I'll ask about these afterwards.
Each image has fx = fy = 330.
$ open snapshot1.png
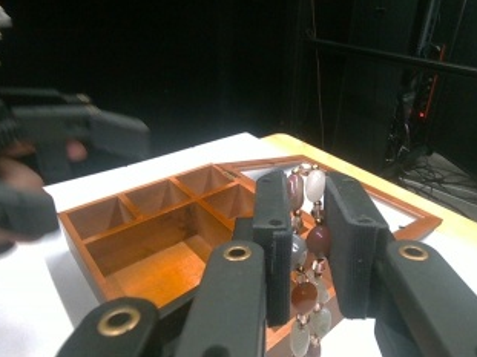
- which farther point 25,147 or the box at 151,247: the box at 151,247
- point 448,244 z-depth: 0.393 m
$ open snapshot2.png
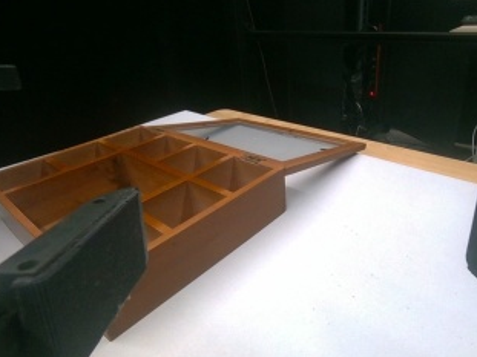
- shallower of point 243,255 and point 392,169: point 243,255
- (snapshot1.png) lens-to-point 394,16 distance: 1.388 m
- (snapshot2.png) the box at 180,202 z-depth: 0.323 m
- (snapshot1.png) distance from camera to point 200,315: 0.052 m
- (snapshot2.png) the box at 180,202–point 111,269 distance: 0.249 m
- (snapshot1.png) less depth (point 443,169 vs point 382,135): point 382,135
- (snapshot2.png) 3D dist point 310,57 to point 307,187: 1.373 m
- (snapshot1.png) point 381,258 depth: 0.072 m
